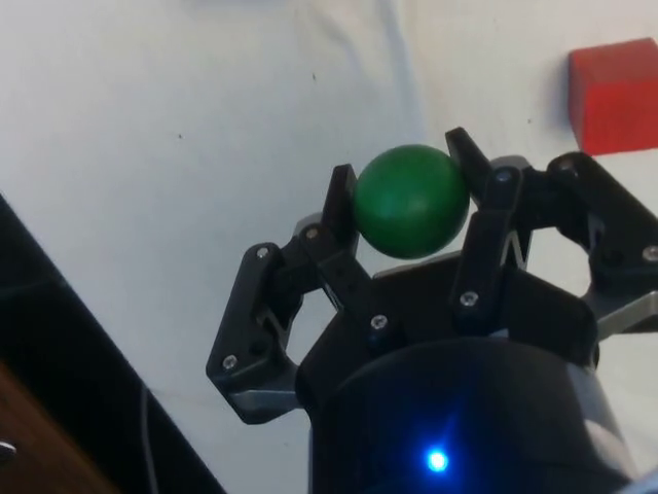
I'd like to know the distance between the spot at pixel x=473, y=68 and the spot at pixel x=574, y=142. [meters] 0.092 meters
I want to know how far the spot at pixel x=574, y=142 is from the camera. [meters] 0.439 meters
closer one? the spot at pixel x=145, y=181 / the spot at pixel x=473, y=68 the spot at pixel x=473, y=68
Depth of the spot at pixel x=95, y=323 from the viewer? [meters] 0.638 meters
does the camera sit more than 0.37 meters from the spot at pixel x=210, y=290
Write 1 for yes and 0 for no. 1
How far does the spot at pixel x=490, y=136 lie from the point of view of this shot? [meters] 0.443 meters
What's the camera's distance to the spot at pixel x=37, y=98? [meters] 0.464 meters
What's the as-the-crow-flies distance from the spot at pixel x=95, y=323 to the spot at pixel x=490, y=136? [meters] 0.431 meters
